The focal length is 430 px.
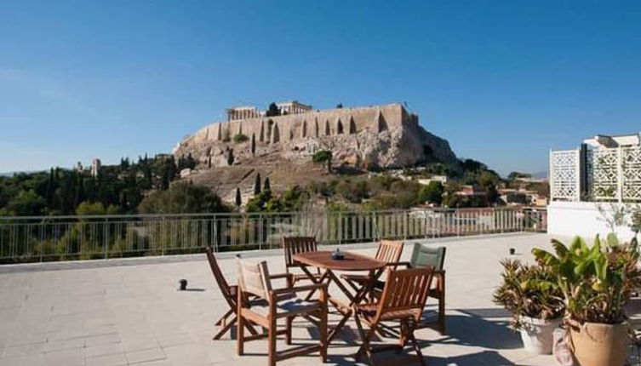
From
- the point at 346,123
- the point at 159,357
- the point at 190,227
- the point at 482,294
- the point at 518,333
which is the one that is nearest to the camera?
the point at 159,357

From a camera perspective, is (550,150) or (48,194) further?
(48,194)

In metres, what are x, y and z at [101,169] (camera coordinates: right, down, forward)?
(-27.14, -1.64, 52.75)

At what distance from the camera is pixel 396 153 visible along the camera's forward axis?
2470 inches

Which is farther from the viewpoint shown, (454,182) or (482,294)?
(454,182)

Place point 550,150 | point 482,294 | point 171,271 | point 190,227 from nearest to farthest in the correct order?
1. point 482,294
2. point 171,271
3. point 190,227
4. point 550,150

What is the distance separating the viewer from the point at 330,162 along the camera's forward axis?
62562 millimetres

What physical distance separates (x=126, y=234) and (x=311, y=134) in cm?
6294

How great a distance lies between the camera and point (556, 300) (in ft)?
10.4

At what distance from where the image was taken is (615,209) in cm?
853

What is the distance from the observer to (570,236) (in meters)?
11.7

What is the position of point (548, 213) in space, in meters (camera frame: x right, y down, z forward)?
(6.64, 0.88, 12.37)

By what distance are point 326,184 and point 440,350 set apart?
4958 centimetres

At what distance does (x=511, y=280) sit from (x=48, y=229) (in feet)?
24.3

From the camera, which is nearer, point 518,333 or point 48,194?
point 518,333

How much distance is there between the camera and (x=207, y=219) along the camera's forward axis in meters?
8.94

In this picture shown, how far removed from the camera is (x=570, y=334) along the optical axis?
111 inches

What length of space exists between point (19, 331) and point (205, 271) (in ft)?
10.1

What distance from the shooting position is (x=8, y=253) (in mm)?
7199

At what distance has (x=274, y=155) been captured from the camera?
68.7 metres

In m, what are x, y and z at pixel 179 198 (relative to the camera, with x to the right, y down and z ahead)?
(-6.92, 0.77, 20.83)

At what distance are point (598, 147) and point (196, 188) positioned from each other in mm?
17636

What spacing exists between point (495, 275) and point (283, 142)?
217 ft
